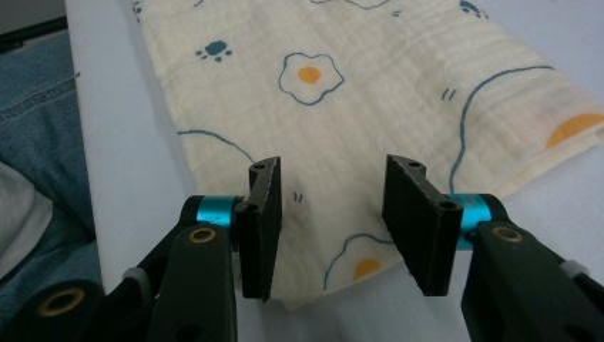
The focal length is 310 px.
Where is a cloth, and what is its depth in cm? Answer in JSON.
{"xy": [329, 83], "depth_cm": 14.0}
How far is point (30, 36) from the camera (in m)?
1.17
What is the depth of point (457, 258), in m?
0.09
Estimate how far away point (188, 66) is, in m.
0.15
